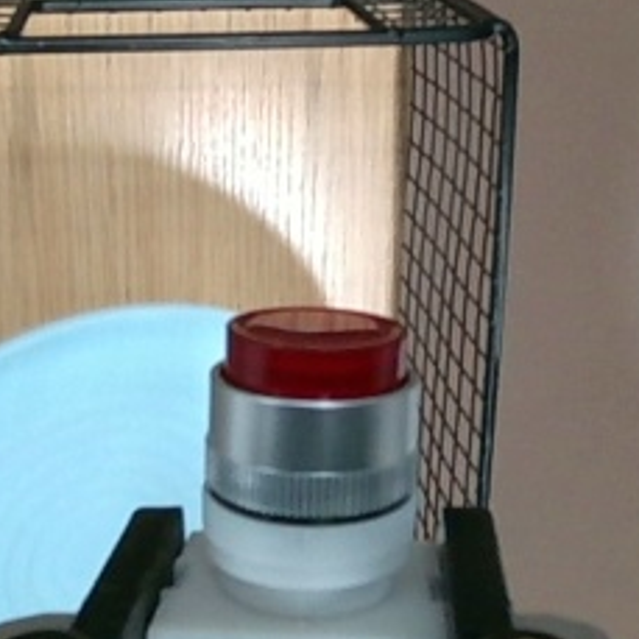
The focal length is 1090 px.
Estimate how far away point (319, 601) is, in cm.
13.2
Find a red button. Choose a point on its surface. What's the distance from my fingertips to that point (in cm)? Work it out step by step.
Where the fingertips would meet: at (309, 607), depth ≈ 16.4 cm
Red button: at (286, 352), depth ≈ 13.4 cm
Forward = object depth - fingertip depth = 13.4 - 16.4 = -3.0 cm
Right of the fingertips ≈ -0.1 cm
Down from the fingertips ≈ -4.3 cm
Total distance = √(forward² + right² + down²) = √((-3.0)² + (-0.1)² + (-4.3)²) = 5.2 cm
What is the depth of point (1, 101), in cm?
34.7
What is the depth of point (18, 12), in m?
0.287
